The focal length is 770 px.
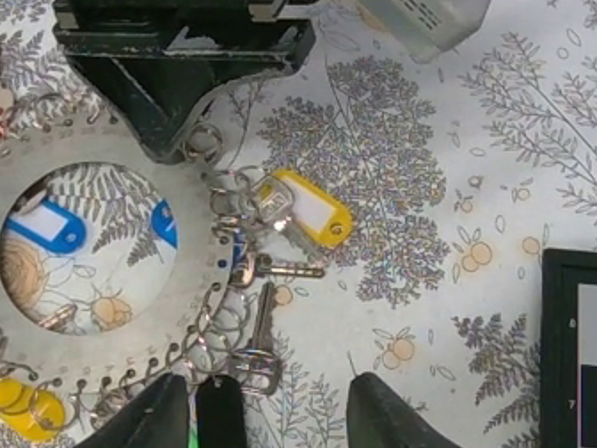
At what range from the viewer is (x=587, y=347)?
1.084 ft

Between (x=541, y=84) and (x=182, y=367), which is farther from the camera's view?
(x=541, y=84)

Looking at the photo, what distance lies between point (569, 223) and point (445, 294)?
0.071m

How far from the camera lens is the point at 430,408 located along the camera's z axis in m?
0.341

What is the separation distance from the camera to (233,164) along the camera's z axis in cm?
38.6

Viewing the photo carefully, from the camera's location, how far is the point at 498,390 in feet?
1.130

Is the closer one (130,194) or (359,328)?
(359,328)

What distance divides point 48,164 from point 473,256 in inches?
8.31

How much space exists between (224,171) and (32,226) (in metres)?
0.098

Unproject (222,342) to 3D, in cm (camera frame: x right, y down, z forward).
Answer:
(-3.5, 5.5, 35.2)

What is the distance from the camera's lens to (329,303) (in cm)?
36.0

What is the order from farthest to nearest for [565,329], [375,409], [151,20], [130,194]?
[130,194] > [565,329] > [151,20] > [375,409]

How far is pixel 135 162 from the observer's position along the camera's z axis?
38.0 centimetres

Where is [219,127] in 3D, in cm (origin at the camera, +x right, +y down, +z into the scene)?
(-4.0, -4.8, 39.4)

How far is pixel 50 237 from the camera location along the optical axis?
37.0cm

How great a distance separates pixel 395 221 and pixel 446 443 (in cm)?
27.4

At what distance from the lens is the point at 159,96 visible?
32.9 centimetres

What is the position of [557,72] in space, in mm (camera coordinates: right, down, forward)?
(131, -76, 403)

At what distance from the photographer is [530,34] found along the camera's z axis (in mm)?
412

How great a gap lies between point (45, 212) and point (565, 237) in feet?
0.827

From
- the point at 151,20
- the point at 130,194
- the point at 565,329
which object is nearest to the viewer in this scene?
the point at 151,20

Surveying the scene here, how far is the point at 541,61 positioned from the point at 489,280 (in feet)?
0.400

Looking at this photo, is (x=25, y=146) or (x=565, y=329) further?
(x=25, y=146)
